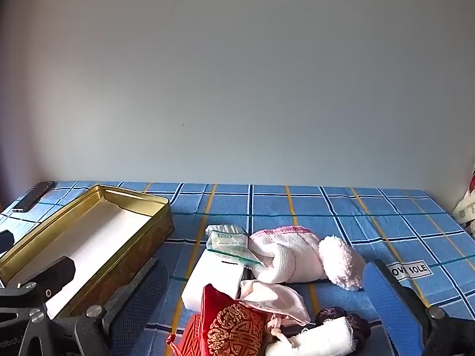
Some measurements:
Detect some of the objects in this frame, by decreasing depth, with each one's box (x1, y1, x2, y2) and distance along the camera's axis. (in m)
1. white knit hat: [249, 226, 327, 283]; 0.260 m
2. white box: [182, 250, 245, 312]; 0.251 m
3. dark purple scrunchie: [315, 306, 371, 350]; 0.192 m

